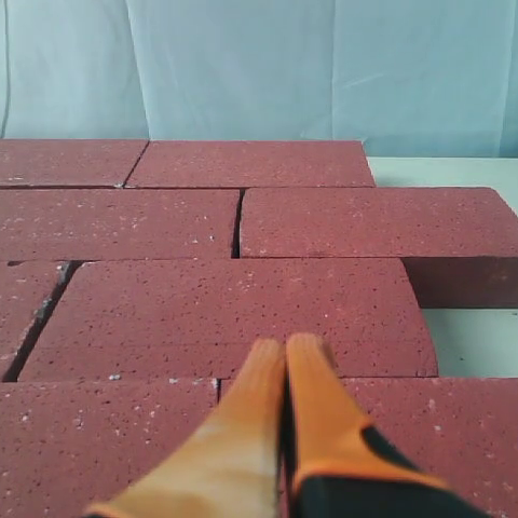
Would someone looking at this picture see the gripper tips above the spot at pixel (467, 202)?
no
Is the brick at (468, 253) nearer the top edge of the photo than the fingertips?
yes
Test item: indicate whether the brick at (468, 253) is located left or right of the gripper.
right
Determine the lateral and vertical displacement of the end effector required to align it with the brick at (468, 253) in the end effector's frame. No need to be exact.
right by 0.14 m; down by 0.08 m
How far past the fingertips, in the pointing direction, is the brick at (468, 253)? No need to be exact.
0.28 m
